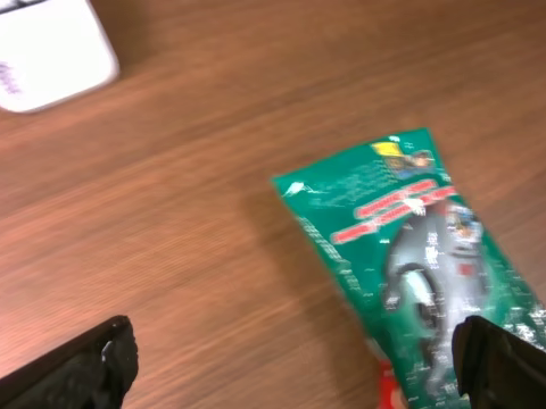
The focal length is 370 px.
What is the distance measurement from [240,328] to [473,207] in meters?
0.20

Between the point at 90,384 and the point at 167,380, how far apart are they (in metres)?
0.17

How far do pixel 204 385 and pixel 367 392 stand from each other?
0.10 meters

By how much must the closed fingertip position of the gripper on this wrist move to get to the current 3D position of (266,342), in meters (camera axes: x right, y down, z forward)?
(-0.010, 0.057, 0.147)

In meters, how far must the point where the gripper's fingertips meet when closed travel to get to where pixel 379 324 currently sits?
0.14

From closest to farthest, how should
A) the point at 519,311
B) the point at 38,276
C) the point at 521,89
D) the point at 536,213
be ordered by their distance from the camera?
the point at 519,311 → the point at 38,276 → the point at 536,213 → the point at 521,89

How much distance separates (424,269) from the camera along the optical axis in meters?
0.23

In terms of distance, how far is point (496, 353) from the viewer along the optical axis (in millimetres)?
76

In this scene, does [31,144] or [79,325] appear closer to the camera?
[79,325]

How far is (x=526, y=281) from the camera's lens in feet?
0.85

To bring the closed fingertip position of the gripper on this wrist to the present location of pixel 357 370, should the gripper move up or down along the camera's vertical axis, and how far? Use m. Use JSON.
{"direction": "down", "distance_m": 0.074}

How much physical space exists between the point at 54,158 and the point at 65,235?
0.07 meters

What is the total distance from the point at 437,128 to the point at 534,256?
12.8 cm

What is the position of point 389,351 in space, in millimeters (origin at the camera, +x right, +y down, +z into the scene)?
(68, 86, 209)

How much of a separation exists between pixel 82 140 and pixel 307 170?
7.16 inches

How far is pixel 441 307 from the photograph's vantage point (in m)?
0.22

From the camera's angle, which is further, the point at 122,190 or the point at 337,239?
the point at 122,190

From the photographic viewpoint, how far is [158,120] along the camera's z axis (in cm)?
30.9

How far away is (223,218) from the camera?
277 mm

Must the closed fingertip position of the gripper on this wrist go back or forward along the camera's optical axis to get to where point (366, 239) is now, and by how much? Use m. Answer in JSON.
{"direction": "forward", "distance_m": 0.142}

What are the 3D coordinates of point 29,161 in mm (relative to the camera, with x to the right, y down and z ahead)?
(-184, -32, 292)

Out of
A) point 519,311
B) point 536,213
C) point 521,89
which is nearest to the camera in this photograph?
point 519,311

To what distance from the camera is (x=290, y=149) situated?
30.1cm

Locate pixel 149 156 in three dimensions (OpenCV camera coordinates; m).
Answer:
(-0.096, -0.038, 0.296)

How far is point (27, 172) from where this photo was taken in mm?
289

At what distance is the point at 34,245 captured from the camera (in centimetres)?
26.7
